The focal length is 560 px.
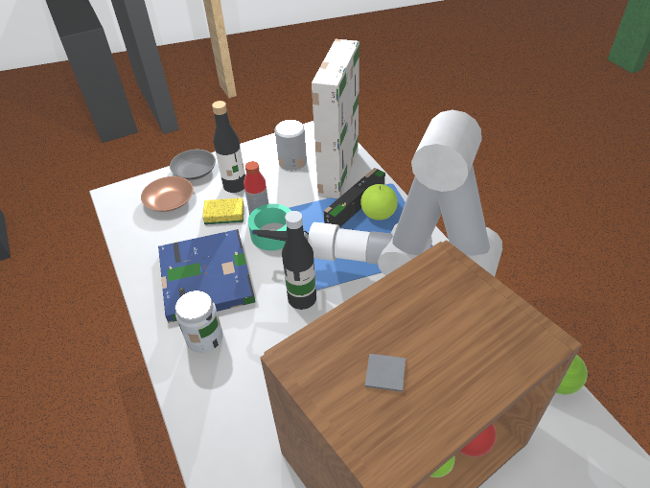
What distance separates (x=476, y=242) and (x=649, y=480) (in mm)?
464

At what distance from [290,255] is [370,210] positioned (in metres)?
0.302

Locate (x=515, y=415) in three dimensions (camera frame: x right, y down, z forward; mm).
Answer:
(303, 273, 875)

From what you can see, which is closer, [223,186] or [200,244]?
[200,244]

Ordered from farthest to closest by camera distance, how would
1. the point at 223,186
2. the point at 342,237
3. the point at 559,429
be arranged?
the point at 223,186, the point at 342,237, the point at 559,429

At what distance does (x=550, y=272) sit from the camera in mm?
2210

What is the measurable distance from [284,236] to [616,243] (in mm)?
1762

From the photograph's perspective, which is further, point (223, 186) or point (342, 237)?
point (223, 186)

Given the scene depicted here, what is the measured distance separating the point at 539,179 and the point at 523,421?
1962mm

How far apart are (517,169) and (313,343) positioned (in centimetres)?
221.4

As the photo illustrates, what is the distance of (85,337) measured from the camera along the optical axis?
2069mm

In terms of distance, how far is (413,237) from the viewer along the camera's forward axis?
3.227ft

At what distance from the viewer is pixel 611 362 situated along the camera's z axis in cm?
191.7

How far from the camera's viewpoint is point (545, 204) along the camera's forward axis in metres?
2.486

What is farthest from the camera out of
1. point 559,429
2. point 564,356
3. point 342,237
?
point 342,237

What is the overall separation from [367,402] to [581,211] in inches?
83.32

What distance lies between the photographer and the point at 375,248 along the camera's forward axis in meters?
1.068

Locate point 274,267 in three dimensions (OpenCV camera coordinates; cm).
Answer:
(-11.0, 5.2, 121.0)

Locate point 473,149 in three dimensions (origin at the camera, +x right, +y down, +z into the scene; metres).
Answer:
(0.213, -0.136, 0.803)

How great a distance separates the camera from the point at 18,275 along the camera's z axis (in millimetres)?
2299

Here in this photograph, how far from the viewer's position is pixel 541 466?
0.890m

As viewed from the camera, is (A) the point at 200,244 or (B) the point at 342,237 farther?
(A) the point at 200,244

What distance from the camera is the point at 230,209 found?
51.44 inches
